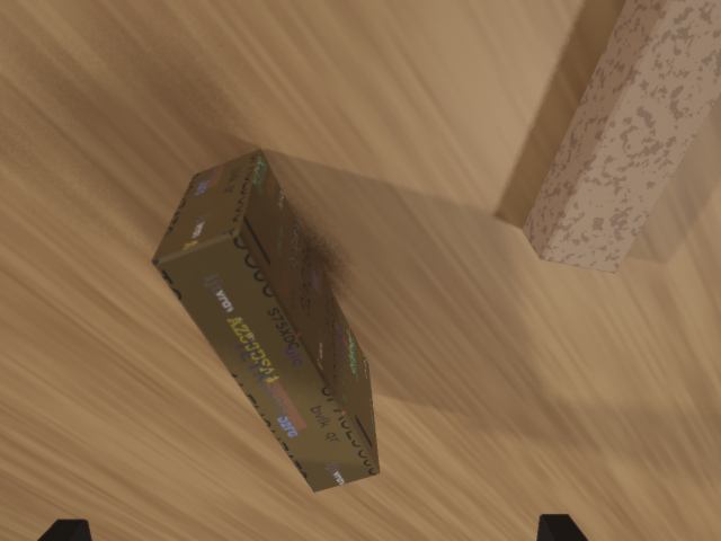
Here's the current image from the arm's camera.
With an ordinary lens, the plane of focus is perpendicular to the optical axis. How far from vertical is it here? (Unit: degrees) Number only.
57
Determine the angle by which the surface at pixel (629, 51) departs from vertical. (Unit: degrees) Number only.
0
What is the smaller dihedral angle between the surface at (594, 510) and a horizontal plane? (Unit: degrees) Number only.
0
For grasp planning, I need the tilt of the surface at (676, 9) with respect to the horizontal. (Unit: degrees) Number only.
1
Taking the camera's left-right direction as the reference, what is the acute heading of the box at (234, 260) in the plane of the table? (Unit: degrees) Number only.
70
